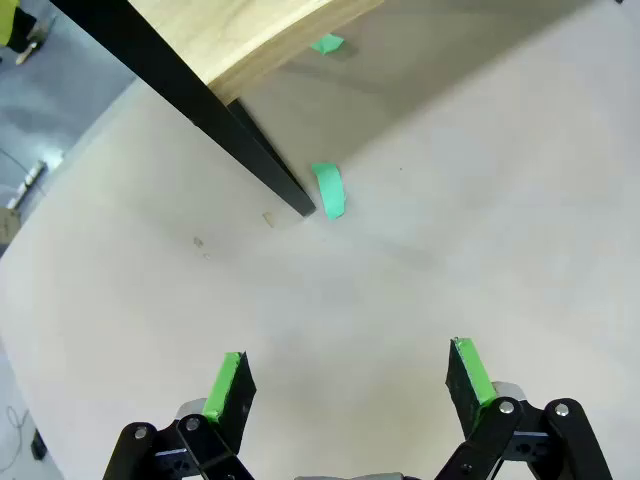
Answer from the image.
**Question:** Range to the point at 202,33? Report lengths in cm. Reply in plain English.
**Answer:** Depth: 9.9cm.

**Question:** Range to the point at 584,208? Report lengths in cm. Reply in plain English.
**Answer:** Depth: 21.4cm.

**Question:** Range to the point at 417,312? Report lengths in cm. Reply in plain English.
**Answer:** Depth: 22.9cm.

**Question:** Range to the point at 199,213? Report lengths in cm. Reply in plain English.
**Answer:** Depth: 26.8cm.

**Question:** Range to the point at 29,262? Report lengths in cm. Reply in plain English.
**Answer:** Depth: 30.5cm.

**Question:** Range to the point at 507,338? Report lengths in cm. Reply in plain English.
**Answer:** Depth: 21.5cm.

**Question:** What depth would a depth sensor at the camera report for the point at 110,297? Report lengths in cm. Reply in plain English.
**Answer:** Somewhere near 27.6cm.

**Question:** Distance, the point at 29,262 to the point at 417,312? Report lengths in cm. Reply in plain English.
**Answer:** Roughly 39.2cm in a straight line.

